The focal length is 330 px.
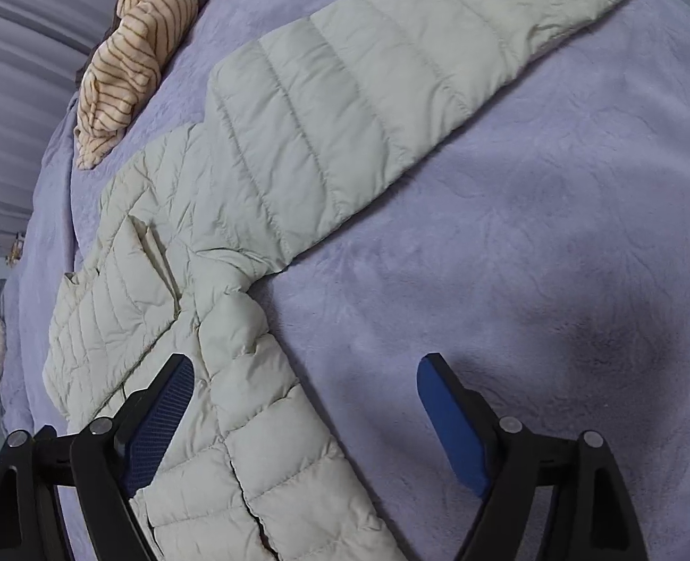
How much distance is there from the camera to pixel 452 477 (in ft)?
0.440

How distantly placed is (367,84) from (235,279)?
0.150m

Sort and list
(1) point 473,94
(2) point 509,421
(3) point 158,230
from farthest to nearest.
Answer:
1. (3) point 158,230
2. (1) point 473,94
3. (2) point 509,421

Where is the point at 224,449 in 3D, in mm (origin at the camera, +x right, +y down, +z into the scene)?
(-75, 110, 181)

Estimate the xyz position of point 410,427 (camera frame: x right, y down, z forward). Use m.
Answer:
(0.035, 0.074, 0.151)

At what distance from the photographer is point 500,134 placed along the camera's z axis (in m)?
0.142

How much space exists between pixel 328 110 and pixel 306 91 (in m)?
0.023

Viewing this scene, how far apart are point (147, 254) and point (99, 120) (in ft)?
1.190

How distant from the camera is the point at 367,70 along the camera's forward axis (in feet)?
0.558

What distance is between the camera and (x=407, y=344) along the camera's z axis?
6.38 inches

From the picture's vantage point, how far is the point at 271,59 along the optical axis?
193 mm

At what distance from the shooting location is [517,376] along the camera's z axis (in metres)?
0.128

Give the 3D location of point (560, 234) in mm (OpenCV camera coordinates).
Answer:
(98, -19, 124)

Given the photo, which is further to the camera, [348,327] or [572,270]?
[348,327]

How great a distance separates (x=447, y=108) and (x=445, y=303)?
4.04 inches

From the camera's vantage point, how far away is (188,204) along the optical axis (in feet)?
0.841

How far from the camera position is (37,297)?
53.0 centimetres

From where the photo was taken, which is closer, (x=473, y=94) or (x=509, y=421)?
(x=509, y=421)

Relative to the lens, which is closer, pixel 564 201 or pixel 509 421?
pixel 509 421

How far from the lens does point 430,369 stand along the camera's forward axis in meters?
0.106

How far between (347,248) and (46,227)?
34.31 inches

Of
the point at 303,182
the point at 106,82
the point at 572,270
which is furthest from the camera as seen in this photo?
the point at 106,82

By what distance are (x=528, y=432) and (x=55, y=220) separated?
2.951ft
